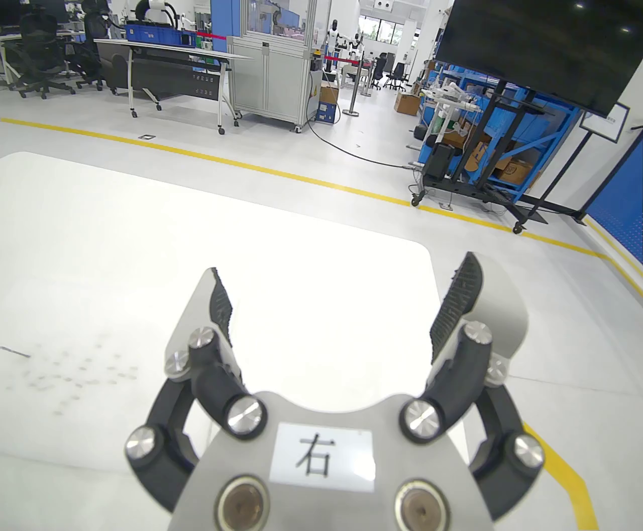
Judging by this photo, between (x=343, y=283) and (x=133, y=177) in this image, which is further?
(x=133, y=177)

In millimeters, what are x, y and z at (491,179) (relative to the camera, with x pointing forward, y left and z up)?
(2543, -1765, 788)

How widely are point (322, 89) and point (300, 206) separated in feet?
8.722

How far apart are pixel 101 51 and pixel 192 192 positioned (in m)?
4.651

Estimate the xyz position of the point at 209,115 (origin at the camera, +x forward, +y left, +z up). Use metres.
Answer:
(3.014, 1.550, 1.798)

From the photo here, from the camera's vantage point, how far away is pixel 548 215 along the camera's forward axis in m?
2.506

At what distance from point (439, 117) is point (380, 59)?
3562 mm

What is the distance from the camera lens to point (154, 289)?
1.042 feet

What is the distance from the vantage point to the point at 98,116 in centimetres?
249.8

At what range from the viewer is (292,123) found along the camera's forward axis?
329.6 centimetres

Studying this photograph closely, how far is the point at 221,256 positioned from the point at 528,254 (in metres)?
2.318

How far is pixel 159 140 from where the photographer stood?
228.5cm

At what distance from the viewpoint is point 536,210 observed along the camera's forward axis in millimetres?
2562

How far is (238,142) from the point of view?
2525 mm

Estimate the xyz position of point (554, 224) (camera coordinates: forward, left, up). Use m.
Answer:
(2.379, -2.350, 0.290)

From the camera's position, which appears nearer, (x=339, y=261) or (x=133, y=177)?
(x=339, y=261)

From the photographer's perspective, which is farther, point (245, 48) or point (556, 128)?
point (245, 48)

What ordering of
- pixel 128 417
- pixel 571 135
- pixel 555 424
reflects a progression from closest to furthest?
pixel 128 417
pixel 555 424
pixel 571 135

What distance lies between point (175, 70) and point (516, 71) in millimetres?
3296

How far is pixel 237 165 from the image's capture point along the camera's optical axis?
2165 millimetres

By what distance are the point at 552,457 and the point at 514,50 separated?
2.333 metres

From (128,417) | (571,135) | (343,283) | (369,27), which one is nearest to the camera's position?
(128,417)

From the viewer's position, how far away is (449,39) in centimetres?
154.4
